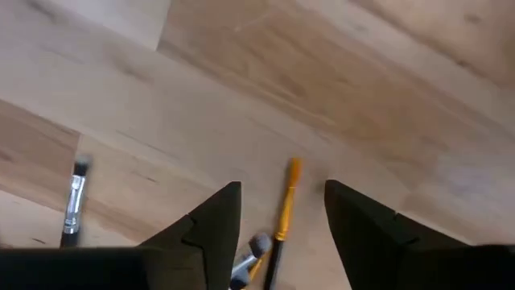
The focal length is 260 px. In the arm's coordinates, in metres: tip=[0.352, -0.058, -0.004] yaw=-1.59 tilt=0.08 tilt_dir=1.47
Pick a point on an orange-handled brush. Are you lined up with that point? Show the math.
Orange-handled brush: pixel (285, 205)
Going straight down, the gripper lands at: (289, 183)
Error right in the picture ≈ -0.001 m
Error up in the picture ≈ -0.011 m
Picture right, in the arm's axes = (cos(yaw), sin(yaw)) = (cos(-1.59), sin(-1.59)) = (-0.019, -1.000)
Picture up, in the arm's axes = (-sin(yaw), cos(yaw)) = (1.000, -0.019)
Move = error right × picture right + error up × picture up = -0.001 × (-0.019, -1.000) + (-0.011) × (1.000, -0.019) = (-0.011, 0.001) m
New position = tip + move = (0.352, -0.058) + (-0.011, 0.001) = (0.341, -0.057) m
Distance to move = √((-0.011)² + 0.001²) = 0.011 m
Lined up (within 0.02 m)? 0.011 < 0.02, so yes
